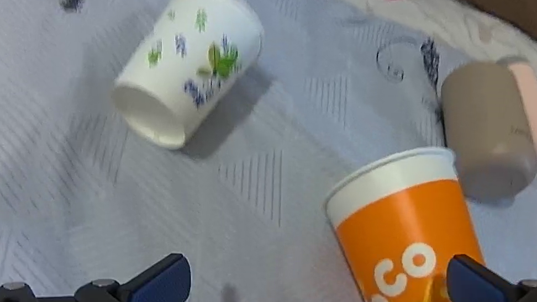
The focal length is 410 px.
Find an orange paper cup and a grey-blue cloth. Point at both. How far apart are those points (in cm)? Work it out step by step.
Orange paper cup: at (398, 216), depth: about 19.2 cm
Grey-blue cloth: at (5, 166), depth: about 17.6 cm
Difference in the image plane: about 20.8 cm
Depth difference = 19.2 - 17.6 = 1.6 cm
Distance = sqrt(difference in the image plane^2 + depth difference^2) = sqrt(20.8^2 + 1.6^2) = 20.9 cm
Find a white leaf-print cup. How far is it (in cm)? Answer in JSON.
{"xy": [204, 41], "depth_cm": 21.1}
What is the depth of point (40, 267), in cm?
16.7
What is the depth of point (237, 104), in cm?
27.2
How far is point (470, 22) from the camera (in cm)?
54.8
